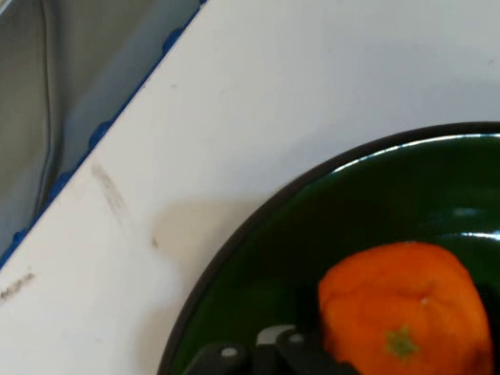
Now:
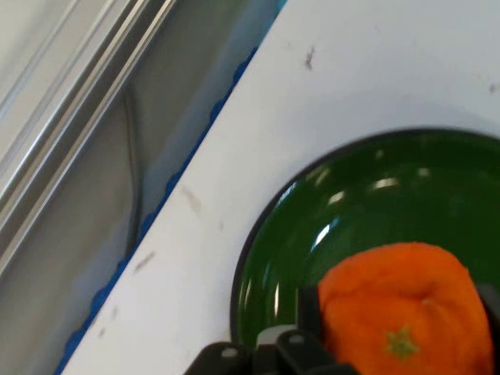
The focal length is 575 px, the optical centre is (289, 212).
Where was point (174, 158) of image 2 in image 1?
[109, 99]
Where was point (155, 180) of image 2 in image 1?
[81, 125]
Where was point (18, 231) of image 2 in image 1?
out of view
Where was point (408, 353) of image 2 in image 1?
moved
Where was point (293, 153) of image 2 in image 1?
[290, 130]
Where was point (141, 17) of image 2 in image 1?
out of view
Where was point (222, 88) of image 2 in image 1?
[183, 14]
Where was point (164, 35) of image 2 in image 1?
out of view
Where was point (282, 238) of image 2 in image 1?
[260, 282]
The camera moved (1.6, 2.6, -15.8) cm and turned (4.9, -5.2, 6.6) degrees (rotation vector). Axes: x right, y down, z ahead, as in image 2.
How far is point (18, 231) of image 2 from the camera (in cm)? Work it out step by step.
Match in image 1: out of view, so can't triangulate
Estimated depth ≈ 47.6 cm
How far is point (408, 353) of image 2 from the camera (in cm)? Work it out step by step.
Match in image 1: it moved, so can't triangulate
Estimated depth ≈ 15.2 cm
